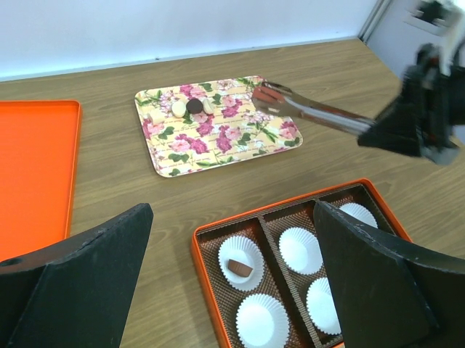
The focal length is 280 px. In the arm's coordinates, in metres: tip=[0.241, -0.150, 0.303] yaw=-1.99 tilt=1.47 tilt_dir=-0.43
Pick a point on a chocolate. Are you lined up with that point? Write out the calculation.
Chocolate: at (241, 270)
Where the gripper would land if lowered vertically: (200, 305)
Gap right in the image ~ 0.054 m
Gap up in the image ~ 0.046 m
Image right, in the arm's axes = (cos(yaw), sin(yaw)) = (cos(-1.99), sin(-1.99)) = (-0.407, -0.913)
Image up, in the arm's axes = (-sin(yaw), cos(yaw)) = (0.913, -0.407)
Move = gap right * image right + gap up * image up = 0.054 * (-0.407, -0.913) + 0.046 * (0.913, -0.407) = (0.020, -0.068) m
Goal = tip + move = (0.241, -0.150) + (0.020, -0.068) = (0.261, -0.218) m
Length of the move = sqrt(0.020**2 + (-0.068)**2) = 0.071 m
Lined up (within 0.02 m)? 0.071 >= 0.02, so no
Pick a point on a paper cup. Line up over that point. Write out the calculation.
Paper cup: at (262, 322)
Where the gripper would land if lowered vertically: (200, 305)
Gap right in the image ~ 0.081 m
Gap up in the image ~ -0.022 m
Image right, in the arm's axes = (cos(yaw), sin(yaw)) = (cos(-1.99), sin(-1.99)) = (-0.407, -0.913)
Image up, in the arm's axes = (-sin(yaw), cos(yaw)) = (0.913, -0.407)
Move = gap right * image right + gap up * image up = 0.081 * (-0.407, -0.913) + (-0.022) * (0.913, -0.407) = (-0.053, -0.065) m
Goal = tip + move = (0.241, -0.150) + (-0.053, -0.065) = (0.188, -0.215) m
Length of the move = sqrt((-0.053)**2 + (-0.065)**2) = 0.084 m
Lined up before the move (within 0.02 m)? 0.084 >= 0.02, so no
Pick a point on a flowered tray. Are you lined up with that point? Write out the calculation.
Flowered tray: at (200, 141)
Where the gripper would land if lowered vertically: (200, 305)
Gap right in the image ~ -0.019 m
Gap up in the image ~ 0.283 m
Image right, in the arm's axes = (cos(yaw), sin(yaw)) = (cos(-1.99), sin(-1.99)) = (-0.407, -0.913)
Image up, in the arm's axes = (-sin(yaw), cos(yaw)) = (0.913, -0.407)
Move = gap right * image right + gap up * image up = -0.019 * (-0.407, -0.913) + 0.283 * (0.913, -0.407) = (0.266, -0.098) m
Goal = tip + move = (0.241, -0.150) + (0.266, -0.098) = (0.507, -0.248) m
Length of the move = sqrt(0.266**2 + (-0.098)**2) = 0.283 m
Lined up (within 0.02 m)? 0.283 >= 0.02, so no
